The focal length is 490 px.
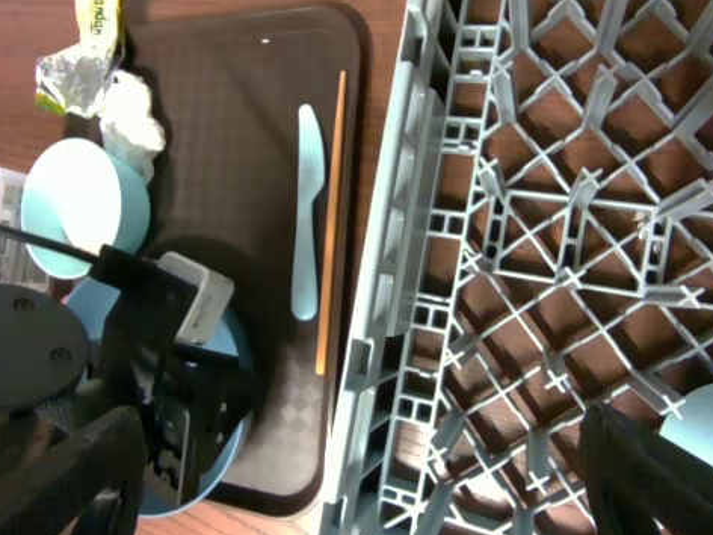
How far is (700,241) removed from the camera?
291 millimetres

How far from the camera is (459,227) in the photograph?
34.9cm

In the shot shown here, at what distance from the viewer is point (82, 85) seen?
44.7cm

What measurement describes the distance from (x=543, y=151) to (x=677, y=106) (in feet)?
0.288

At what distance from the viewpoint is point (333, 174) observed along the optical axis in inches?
15.10

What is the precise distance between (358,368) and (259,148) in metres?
0.219

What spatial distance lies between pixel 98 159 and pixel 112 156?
0.073ft

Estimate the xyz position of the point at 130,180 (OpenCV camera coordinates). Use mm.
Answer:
(-194, -75, 425)

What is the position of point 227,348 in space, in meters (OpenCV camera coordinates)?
(-0.100, 0.063, 0.384)

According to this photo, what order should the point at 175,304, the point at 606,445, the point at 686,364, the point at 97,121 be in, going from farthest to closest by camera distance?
the point at 97,121 > the point at 686,364 > the point at 175,304 > the point at 606,445

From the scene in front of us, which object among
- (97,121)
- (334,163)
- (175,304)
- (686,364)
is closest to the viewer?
(175,304)

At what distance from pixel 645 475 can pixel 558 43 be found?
33.7 centimetres

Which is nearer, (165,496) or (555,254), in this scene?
(165,496)

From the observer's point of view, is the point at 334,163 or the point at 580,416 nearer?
the point at 580,416

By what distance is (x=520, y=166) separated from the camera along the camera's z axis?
33.8cm

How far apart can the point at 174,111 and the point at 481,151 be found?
0.281m

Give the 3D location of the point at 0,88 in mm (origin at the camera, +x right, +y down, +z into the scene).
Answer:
(-383, -193, 532)

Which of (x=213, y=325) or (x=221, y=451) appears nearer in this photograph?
(x=213, y=325)

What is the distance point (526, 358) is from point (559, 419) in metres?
0.258

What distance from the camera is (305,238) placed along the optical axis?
390mm

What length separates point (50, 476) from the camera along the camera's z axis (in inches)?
2.60

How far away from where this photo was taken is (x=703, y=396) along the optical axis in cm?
25.2

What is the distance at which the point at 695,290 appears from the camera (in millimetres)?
236
